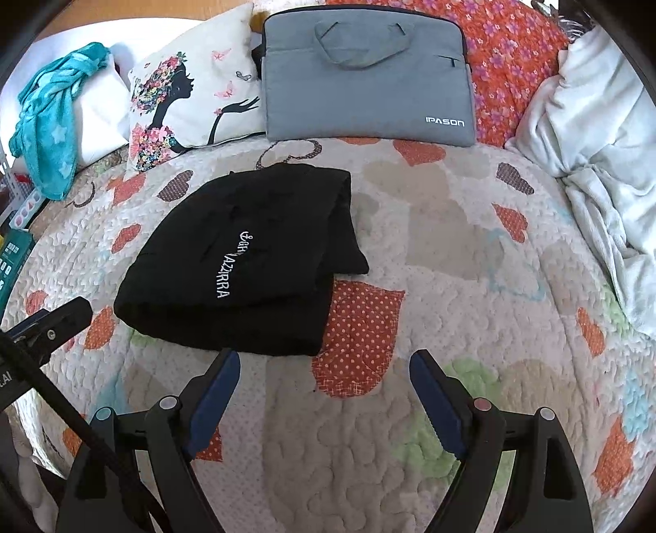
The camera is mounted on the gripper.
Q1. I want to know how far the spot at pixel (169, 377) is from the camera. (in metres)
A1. roughly 0.168 m

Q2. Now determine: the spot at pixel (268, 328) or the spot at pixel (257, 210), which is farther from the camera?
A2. the spot at pixel (257, 210)

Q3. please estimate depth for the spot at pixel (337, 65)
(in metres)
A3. roughly 0.314 m

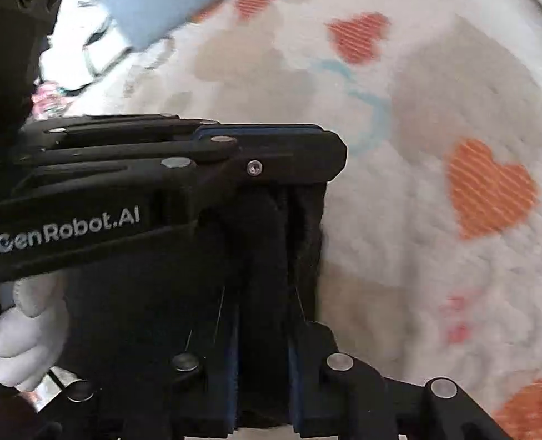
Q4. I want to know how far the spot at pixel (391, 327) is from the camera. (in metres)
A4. roughly 0.151 m

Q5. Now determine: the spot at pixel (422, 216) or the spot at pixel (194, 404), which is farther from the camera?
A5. the spot at pixel (422, 216)

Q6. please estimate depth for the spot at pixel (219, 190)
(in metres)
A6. roughly 0.094 m

